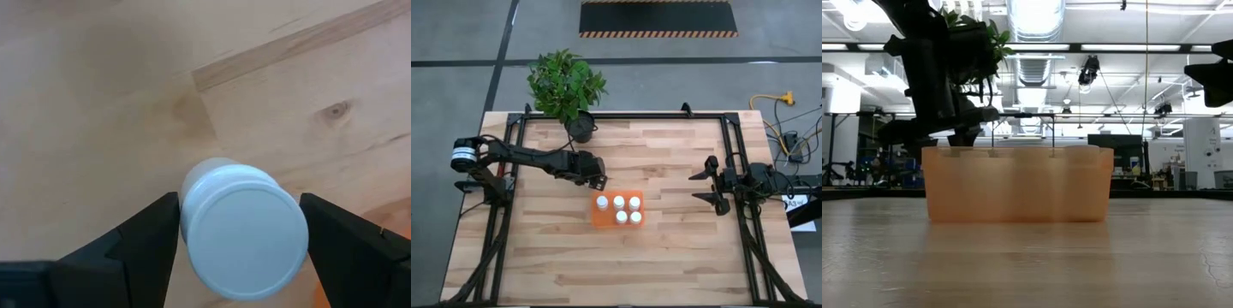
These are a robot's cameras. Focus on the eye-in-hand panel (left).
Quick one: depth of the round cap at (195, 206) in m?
0.082 metres
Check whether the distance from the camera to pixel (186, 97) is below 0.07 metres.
no
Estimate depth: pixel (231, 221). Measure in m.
0.079 metres
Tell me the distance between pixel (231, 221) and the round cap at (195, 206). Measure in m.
0.012 metres
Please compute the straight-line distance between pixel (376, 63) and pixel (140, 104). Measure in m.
0.132 metres
